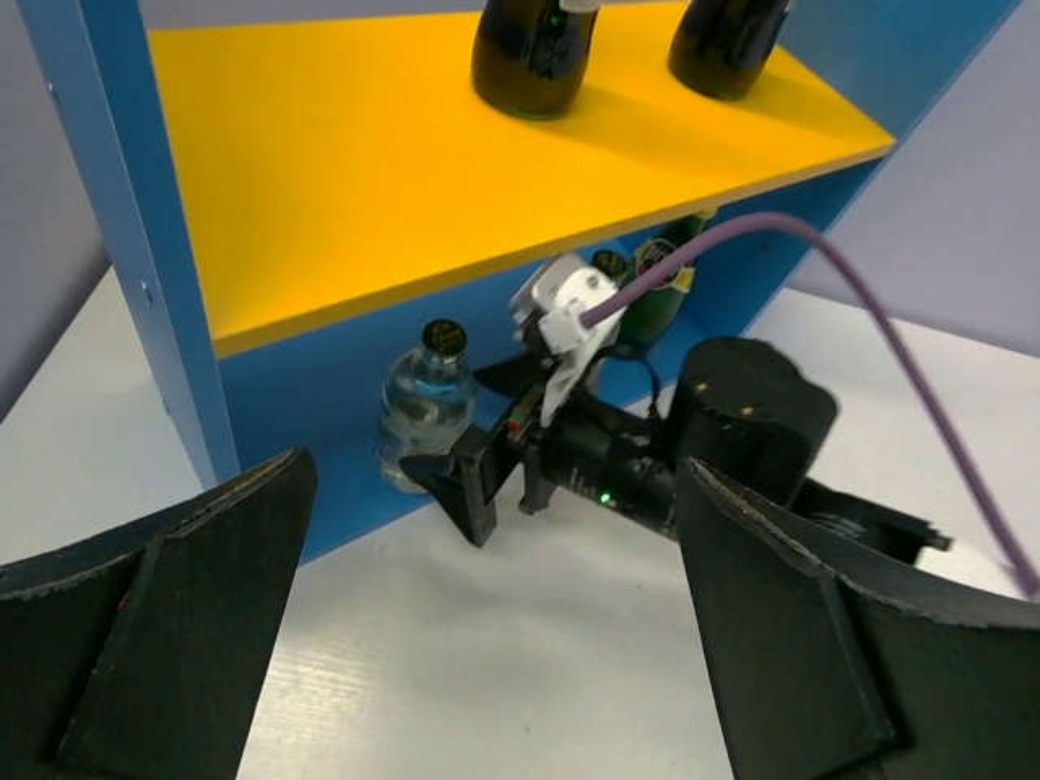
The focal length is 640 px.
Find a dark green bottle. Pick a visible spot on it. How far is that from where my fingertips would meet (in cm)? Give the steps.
Where the fingertips would meet: pixel (492, 470), depth ~ 14.9 cm
Dark green bottle: pixel (532, 44), depth ~ 32.7 cm
Forward = object depth - fingertip depth = 32.7 - 14.9 = 17.8 cm
Right of the fingertips ~ 1.3 cm
Down from the fingertips ~ -19.9 cm
Distance = sqrt(forward**2 + right**2 + down**2) = sqrt(17.8**2 + 1.3**2 + (-19.9)**2) = 26.7 cm
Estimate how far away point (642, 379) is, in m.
0.633
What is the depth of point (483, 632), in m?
0.465
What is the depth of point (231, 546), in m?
0.109
